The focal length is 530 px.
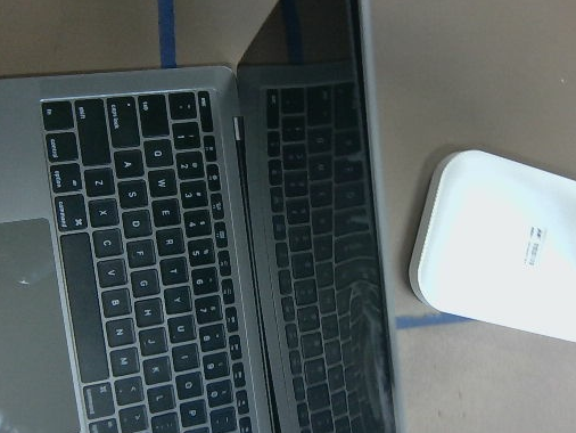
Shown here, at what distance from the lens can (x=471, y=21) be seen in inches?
15.41

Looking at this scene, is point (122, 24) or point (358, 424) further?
point (122, 24)

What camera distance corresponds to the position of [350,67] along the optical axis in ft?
0.515

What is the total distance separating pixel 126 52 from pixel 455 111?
23.5 cm

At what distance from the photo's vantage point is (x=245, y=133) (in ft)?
1.155

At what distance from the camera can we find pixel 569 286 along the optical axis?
0.410 meters

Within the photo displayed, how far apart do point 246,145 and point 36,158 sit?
128 mm

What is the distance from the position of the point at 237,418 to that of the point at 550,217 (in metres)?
0.277

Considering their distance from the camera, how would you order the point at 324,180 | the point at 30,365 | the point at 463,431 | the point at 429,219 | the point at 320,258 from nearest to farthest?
1. the point at 324,180
2. the point at 320,258
3. the point at 30,365
4. the point at 429,219
5. the point at 463,431

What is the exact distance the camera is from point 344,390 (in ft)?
0.738

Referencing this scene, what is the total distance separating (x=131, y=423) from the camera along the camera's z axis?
347 mm

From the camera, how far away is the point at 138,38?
341mm

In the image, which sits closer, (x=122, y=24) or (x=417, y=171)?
(x=122, y=24)

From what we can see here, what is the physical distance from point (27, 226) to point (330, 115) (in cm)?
23.1

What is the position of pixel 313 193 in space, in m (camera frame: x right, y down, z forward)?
(0.011, -0.010, 0.225)

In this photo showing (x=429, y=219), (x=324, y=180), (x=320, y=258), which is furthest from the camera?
(x=429, y=219)

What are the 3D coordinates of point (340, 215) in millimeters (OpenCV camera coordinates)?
(19, 0, 190)

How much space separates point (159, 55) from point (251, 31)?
6.2 cm

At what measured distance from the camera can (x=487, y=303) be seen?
1.295 feet

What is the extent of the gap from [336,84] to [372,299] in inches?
2.76

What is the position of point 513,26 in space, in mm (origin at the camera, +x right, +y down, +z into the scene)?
(173, -146, 400)

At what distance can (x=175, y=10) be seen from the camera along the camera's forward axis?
0.345 m

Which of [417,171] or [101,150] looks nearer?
[101,150]
